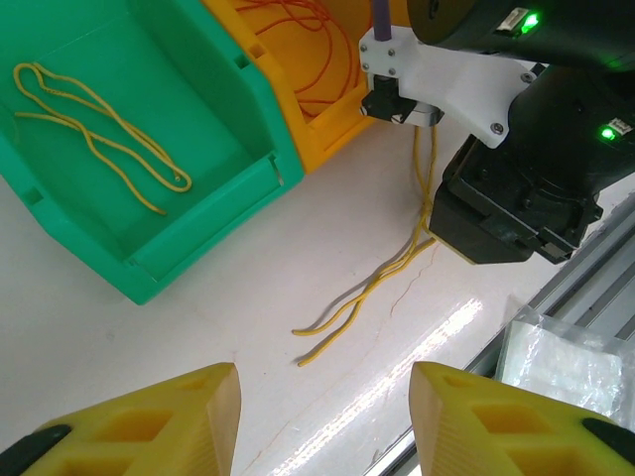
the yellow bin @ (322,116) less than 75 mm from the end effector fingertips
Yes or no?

no

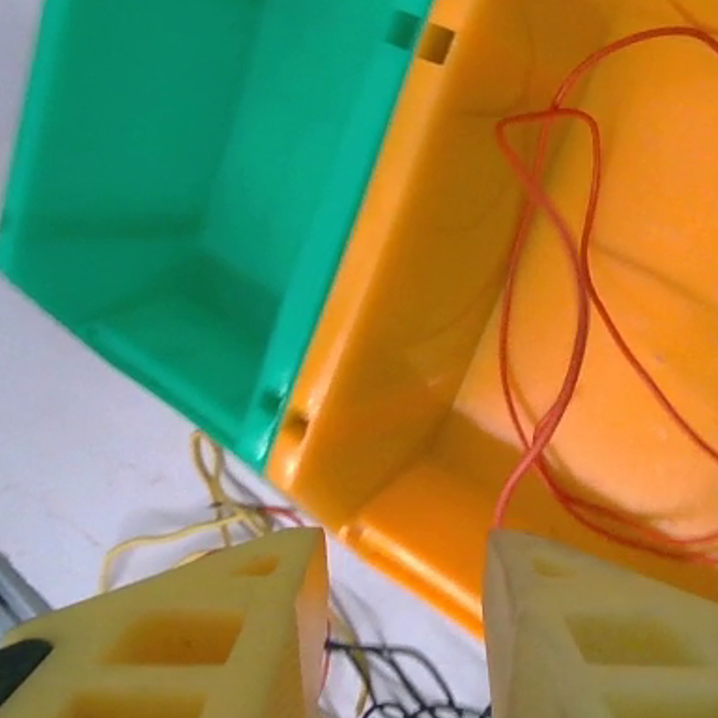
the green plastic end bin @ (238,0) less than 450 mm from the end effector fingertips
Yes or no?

yes

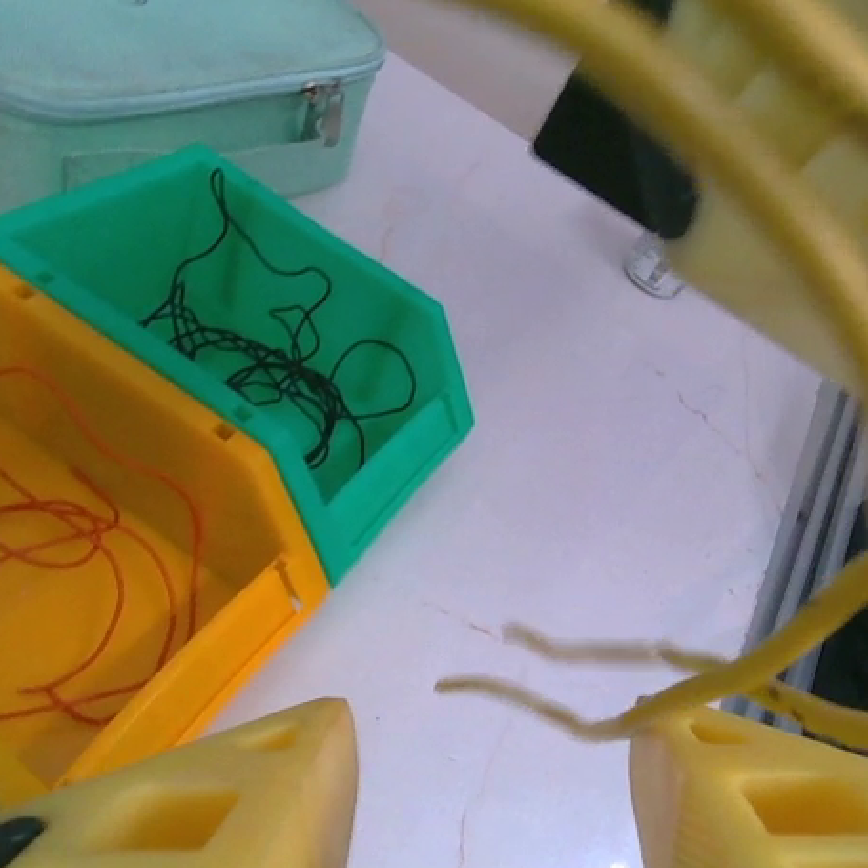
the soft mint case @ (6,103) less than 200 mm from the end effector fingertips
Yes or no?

no

